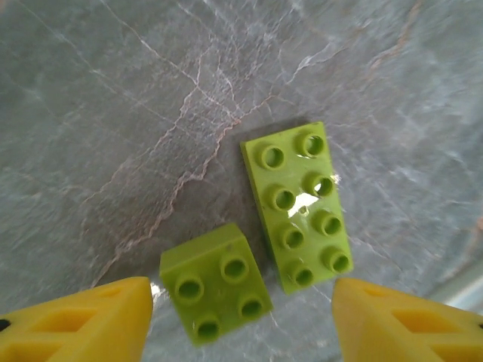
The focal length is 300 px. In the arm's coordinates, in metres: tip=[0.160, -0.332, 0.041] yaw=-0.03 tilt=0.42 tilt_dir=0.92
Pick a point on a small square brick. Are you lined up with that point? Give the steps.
Small square brick: pixel (215, 285)
Spot straight below the gripper: (237, 283)
Gap right in the picture: about -0.008 m
Gap up in the picture: about 0.000 m
Picture right, in the arm's axes = (cos(yaw), sin(yaw)) = (cos(-0.03), sin(-0.03)) = (1.000, -0.030)
Picture up, in the arm's axes = (-sin(yaw), cos(yaw)) = (0.030, 1.000)
Move = gap right * picture right + gap up * picture up = -0.008 * (1.000, -0.030) + 0.000 * (0.030, 1.000) = (-0.008, 0.000) m
Goal = tip + move = (0.160, -0.332) + (-0.008, 0.000) = (0.152, -0.332) m
Distance to move = sqrt((-0.008)^2 + 0.000^2) = 0.008 m
Lined up (within 0.02 m)? 0.008 < 0.02, so yes
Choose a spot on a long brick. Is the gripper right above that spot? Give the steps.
Long brick: pixel (298, 205)
Spot straight below the gripper: (237, 283)
Gap right in the picture: about 0.026 m
Gap up in the picture: about 0.023 m
Picture right, in the arm's axes = (cos(yaw), sin(yaw)) = (cos(-0.03), sin(-0.03)) = (1.000, -0.030)
Picture up, in the arm's axes = (-sin(yaw), cos(yaw)) = (0.030, 1.000)
Move = gap right * picture right + gap up * picture up = 0.026 * (1.000, -0.030) + 0.023 * (0.030, 1.000) = (0.027, 0.022) m
Goal = tip + move = (0.160, -0.332) + (0.027, 0.022) = (0.187, -0.310) m
Distance to move = sqrt(0.027^2 + 0.022^2) = 0.035 m
Lined up (within 0.02 m)? 0.035 >= 0.02, so no
